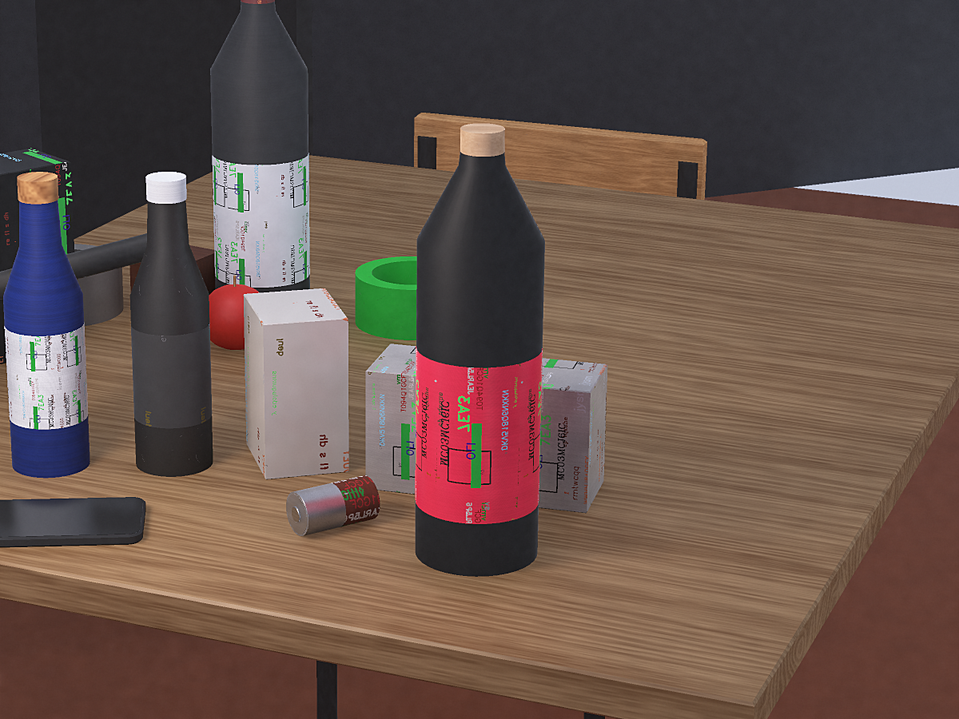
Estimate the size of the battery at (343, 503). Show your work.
True size ~ 6.8 cm
Edges: (287, 516), (378, 495)
Apparent size = sqrt((378 - 287)**2 + (516 - 495)**2) = 93 px
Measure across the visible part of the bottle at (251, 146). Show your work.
True size ~ 8.6 cm
Edges: (211, 147), (307, 145)
Apparent size = sqrt((307 - 211)**2 + (147 - 145)**2) = 96 px
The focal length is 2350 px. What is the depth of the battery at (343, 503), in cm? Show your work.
Distance from the camera = focal length * true size / apparent size = 2350 * 6.8 / 93 = 171.8 cm
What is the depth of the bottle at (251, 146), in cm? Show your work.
Distance from the camera = focal length * true size / apparent size = 2350 * 8.6 / 96 = 210.5 cm
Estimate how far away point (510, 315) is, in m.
1.589
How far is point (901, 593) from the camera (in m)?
3.847
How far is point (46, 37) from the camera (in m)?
3.565
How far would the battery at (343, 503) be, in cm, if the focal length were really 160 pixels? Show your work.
Distance from the camera = focal length * true size / apparent size = 160 * 6.8 / 93 = 11.7 cm
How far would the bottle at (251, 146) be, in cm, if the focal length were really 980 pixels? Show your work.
Distance from the camera = focal length * true size / apparent size = 980 * 8.6 / 96 = 87.8 cm
